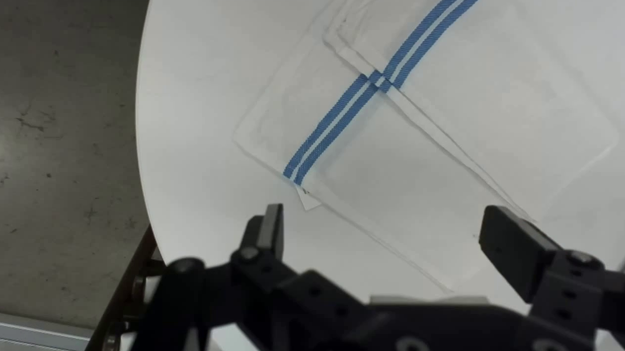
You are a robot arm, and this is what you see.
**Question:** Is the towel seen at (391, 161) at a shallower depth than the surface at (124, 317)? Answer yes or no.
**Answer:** yes

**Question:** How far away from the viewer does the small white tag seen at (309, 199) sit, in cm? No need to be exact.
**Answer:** 40 cm

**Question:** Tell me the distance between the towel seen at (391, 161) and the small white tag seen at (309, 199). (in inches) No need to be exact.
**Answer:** 4 in

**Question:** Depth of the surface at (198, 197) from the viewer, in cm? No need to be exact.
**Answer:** 39 cm

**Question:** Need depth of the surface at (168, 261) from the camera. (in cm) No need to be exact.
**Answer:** 41 cm

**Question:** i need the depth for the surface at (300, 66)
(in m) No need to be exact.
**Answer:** 0.35 m

